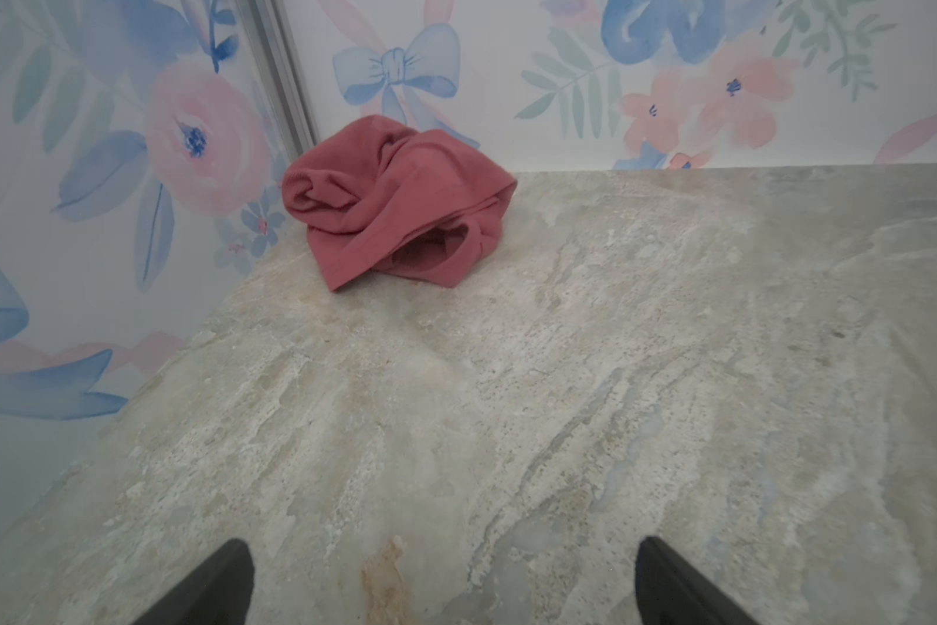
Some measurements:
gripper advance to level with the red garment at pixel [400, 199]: 22.4 cm
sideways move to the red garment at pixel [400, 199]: 2.8 cm to the left
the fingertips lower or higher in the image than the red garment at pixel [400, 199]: Lower
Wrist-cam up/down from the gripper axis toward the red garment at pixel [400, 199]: Up
